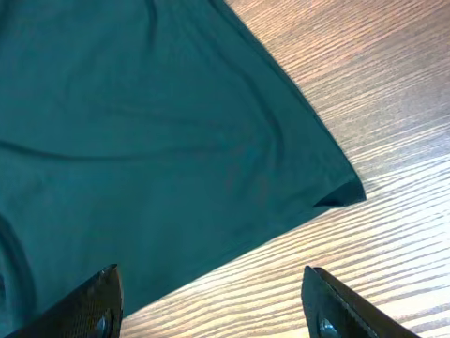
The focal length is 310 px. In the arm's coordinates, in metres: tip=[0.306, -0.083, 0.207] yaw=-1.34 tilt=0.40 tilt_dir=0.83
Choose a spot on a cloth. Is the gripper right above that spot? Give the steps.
Cloth: pixel (131, 149)
Where the gripper would land: (270, 181)
Error right in the image ≈ -0.155 m
Error up in the image ≈ 0.029 m
Image right, in the arm's axes = (cos(yaw), sin(yaw)) = (cos(-1.34), sin(-1.34)) = (0.229, -0.973)
Image up, in the arm's axes = (-sin(yaw), cos(yaw)) = (0.973, 0.229)
Move = error right · image right + error up · image up = -0.155 · (0.229, -0.973) + 0.029 · (0.973, 0.229) = (-0.007, 0.157) m
Goal = tip + move = (0.306, -0.083) + (-0.007, 0.157) = (0.299, 0.074) m
Distance to move = √((-0.007)² + 0.157²) = 0.157 m
Lined up (within 0.02 m)? 0.157 ≥ 0.02, so no
